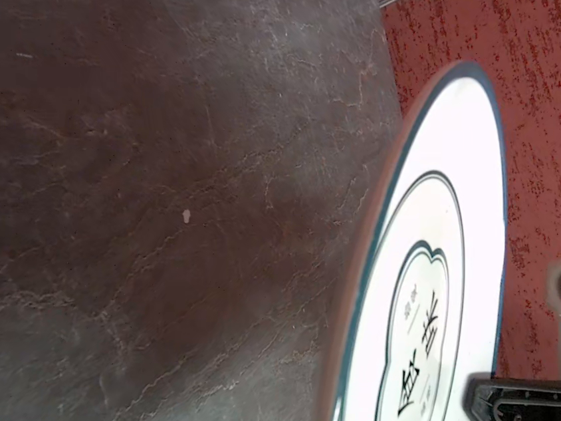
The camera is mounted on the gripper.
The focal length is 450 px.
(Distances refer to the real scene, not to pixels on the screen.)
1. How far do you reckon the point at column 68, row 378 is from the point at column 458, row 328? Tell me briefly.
Estimated: 155 mm.
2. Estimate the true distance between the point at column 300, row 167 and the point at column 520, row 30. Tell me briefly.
The distance is about 453 mm.
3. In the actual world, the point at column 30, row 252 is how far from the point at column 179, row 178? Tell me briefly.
88 mm
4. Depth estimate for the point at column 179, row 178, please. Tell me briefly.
I'd estimate 249 mm.
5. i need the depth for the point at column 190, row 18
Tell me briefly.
283 mm from the camera.
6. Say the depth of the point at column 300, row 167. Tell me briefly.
The point at column 300, row 167 sits about 362 mm away.
